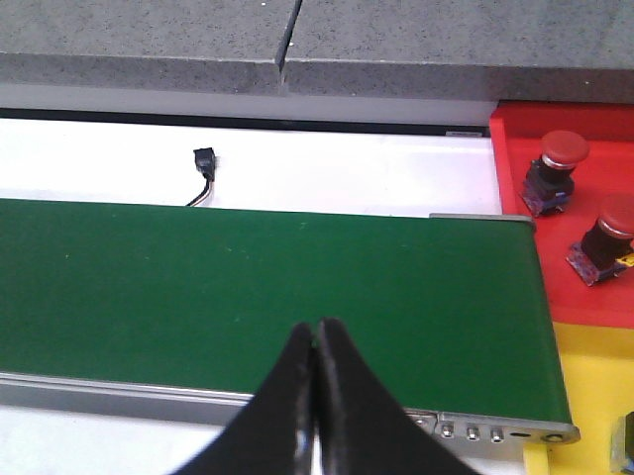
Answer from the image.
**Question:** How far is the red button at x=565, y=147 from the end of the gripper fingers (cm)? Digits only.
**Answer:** 36.8

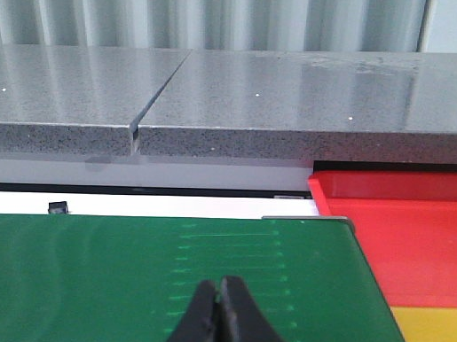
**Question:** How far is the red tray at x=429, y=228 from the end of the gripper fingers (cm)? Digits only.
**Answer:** 44.7

